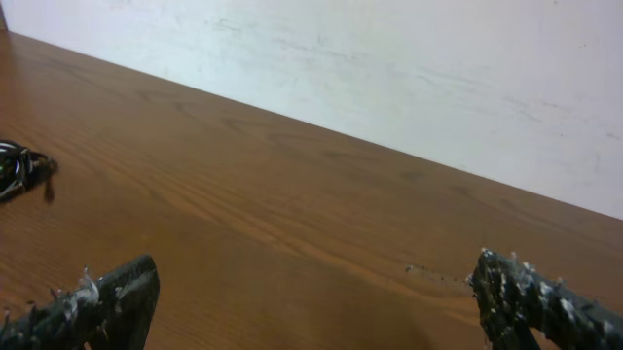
**Question:** Is the spot at pixel (327, 212) more in the foreground than the spot at pixel (549, 68)? True or false?
**Answer:** true

**Question:** Okay, how far behind the spot at pixel (505, 322) does the spot at pixel (240, 249) sit? Round it.
**Answer:** 9 in

**Question:** Which of these is closer to the viewer: the spot at pixel (219, 303) or the spot at pixel (397, 232)?
**Answer:** the spot at pixel (219, 303)

**Question:** How far away from the viewer does the spot at pixel (519, 118) sit? Round it.
**Answer:** 20 in

